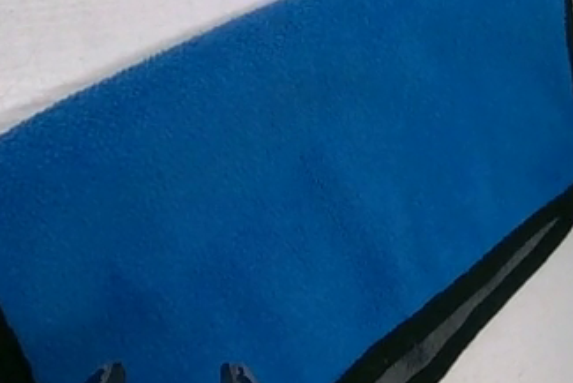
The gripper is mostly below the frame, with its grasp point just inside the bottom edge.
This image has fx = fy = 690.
- the blue towel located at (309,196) side-to-side offset from the fingertips (centimeters): right: 4.1
- tool tip to the blue towel along axis (centimeters): 8.5
